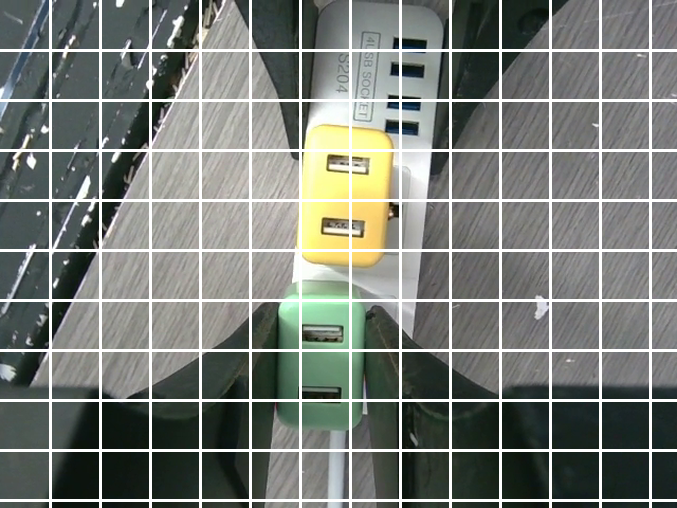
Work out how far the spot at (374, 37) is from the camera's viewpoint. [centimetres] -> 17.2
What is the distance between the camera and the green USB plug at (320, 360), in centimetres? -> 13.0
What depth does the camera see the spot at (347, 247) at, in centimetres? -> 13.0
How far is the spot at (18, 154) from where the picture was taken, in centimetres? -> 21.1
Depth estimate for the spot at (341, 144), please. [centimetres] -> 12.9
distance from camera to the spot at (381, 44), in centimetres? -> 17.2
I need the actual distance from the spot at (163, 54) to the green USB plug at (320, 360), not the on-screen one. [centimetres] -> 16.2
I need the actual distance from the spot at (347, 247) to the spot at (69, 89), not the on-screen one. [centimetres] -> 16.7
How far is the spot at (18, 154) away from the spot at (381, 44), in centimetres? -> 17.5
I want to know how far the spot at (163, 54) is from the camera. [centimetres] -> 20.7
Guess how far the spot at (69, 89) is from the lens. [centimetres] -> 20.9
